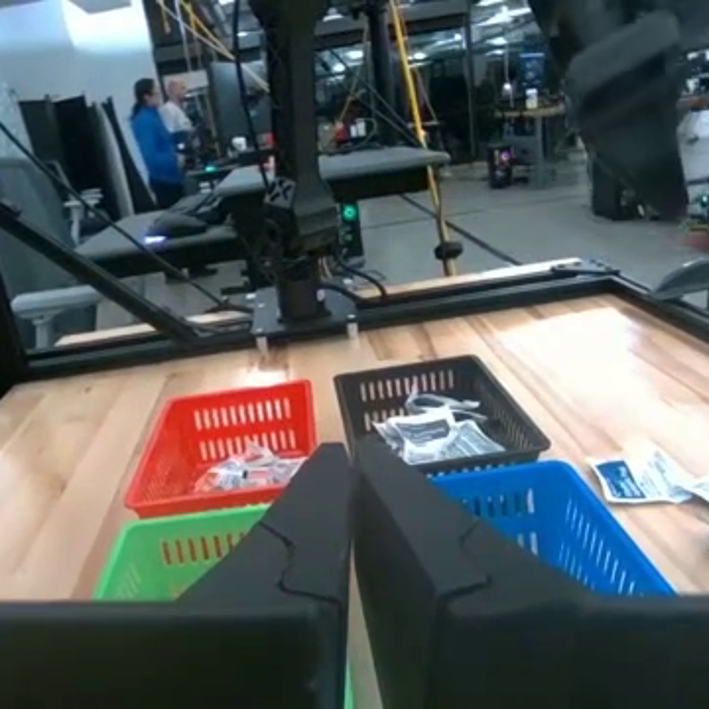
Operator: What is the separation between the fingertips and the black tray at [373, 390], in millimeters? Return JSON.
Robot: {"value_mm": 384}
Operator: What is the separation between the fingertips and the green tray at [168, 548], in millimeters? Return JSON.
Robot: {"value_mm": 257}
